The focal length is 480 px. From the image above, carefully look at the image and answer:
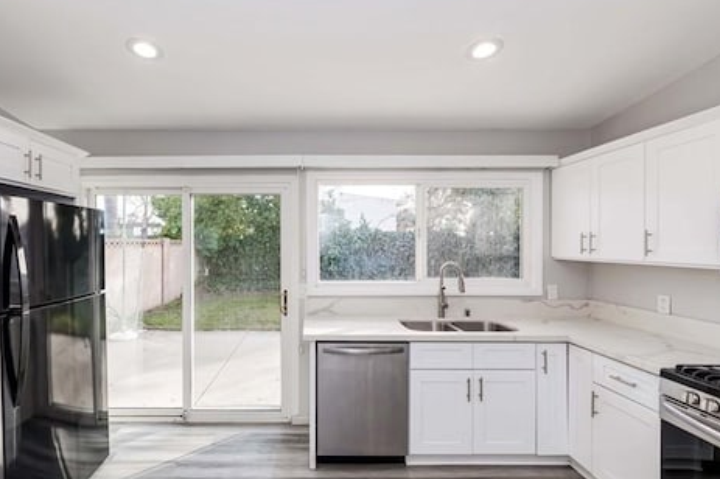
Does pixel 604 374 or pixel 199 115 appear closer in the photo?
pixel 604 374

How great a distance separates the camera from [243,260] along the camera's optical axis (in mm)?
3907

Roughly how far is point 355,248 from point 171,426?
80.6 inches

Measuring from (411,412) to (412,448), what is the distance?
0.76 feet

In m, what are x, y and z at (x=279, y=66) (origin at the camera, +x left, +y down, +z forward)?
(0.49, -1.04, 2.84)

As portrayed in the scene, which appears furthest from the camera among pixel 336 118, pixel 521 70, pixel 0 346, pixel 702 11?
pixel 336 118

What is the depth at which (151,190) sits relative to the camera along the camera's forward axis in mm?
3817

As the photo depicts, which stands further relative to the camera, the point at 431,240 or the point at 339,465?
the point at 431,240

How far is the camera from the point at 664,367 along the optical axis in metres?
2.35

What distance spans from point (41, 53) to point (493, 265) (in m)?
3.47

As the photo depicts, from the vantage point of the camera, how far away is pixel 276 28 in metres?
2.48

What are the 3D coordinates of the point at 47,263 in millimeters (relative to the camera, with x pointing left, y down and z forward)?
(1595, 123, 2302)

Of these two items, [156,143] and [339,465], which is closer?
[339,465]

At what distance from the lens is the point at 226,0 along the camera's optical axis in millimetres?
2237

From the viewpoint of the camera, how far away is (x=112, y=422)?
12.1 ft

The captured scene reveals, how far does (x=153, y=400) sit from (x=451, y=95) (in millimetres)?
3326

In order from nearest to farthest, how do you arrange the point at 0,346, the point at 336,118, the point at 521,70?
the point at 0,346
the point at 521,70
the point at 336,118

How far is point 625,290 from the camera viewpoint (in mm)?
3576

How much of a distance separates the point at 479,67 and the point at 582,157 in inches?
42.6

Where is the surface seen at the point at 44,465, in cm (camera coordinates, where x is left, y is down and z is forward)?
(160, 114, 228)

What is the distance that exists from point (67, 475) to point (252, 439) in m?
1.29

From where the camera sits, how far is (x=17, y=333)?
206 cm

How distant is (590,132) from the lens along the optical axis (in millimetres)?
4040
